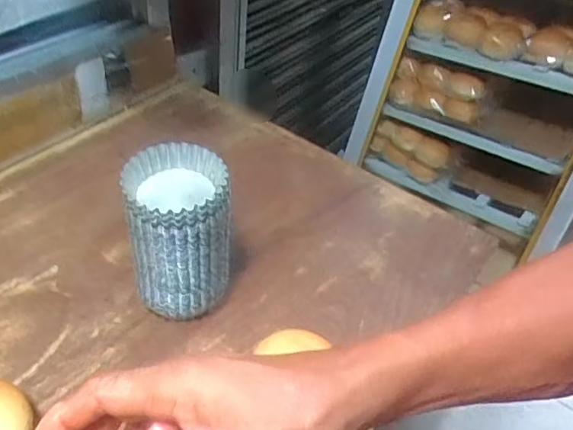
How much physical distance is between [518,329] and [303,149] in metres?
0.61

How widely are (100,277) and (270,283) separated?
20.3cm

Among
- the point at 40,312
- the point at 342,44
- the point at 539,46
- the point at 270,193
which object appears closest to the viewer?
the point at 40,312

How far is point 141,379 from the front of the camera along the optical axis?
271 mm

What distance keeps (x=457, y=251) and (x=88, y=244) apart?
1.572ft

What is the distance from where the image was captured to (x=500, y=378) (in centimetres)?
30.9

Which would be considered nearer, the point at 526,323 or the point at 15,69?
the point at 526,323

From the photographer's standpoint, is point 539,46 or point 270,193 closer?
point 270,193

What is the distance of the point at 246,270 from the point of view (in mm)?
690

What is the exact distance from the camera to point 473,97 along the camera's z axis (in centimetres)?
120.9

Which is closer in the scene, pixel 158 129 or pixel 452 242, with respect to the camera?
pixel 452 242

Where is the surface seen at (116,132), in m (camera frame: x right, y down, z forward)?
(-0.261, -0.127, 0.862)

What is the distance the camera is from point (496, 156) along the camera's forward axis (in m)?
1.29

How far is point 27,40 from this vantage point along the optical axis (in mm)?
749

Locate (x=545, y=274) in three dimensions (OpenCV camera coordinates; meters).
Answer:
(0.153, 0.035, 0.333)

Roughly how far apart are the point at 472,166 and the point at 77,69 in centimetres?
93.1

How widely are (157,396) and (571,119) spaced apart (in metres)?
1.27

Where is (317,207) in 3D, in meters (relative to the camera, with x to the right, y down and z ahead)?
(0.043, -0.010, 0.792)

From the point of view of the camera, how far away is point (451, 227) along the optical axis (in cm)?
77.7

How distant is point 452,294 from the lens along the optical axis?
2.340ft

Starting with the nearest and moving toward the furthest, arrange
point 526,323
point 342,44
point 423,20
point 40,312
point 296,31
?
point 526,323
point 40,312
point 423,20
point 296,31
point 342,44

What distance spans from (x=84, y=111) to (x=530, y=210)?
1026 mm

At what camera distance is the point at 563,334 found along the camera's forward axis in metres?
0.31
